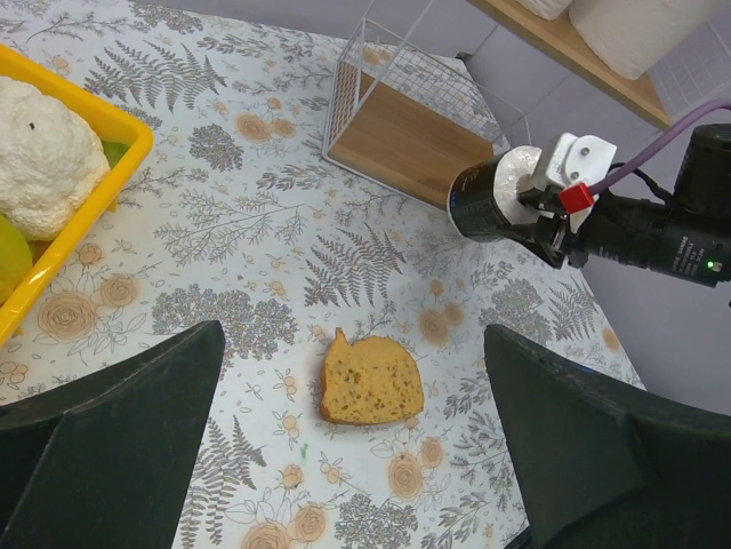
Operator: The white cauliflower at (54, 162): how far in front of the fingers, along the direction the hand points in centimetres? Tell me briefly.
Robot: The white cauliflower at (54, 162) is 17.2 cm ahead.
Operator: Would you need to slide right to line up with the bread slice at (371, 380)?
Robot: yes
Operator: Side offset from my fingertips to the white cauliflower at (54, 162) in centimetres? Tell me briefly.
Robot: Estimate: 20.7 cm left.
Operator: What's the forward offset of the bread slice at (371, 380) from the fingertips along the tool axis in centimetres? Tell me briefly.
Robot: About 11.7 cm.
